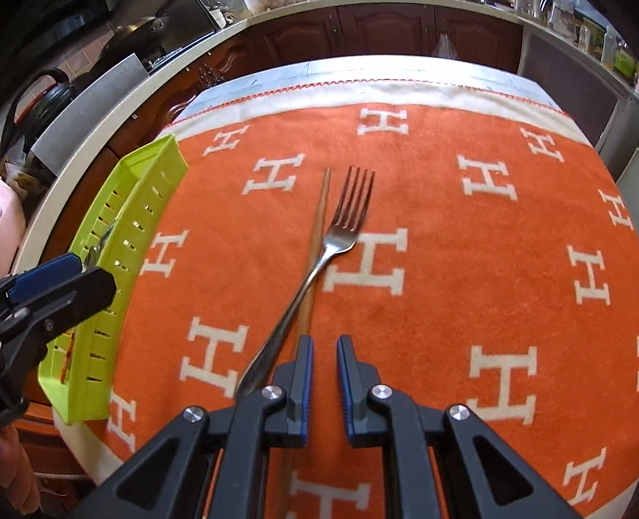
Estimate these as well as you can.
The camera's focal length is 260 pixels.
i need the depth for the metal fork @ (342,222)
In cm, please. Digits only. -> 16
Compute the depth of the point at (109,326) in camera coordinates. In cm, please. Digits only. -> 16
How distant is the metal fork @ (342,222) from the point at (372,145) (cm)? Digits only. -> 8
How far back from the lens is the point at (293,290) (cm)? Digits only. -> 15
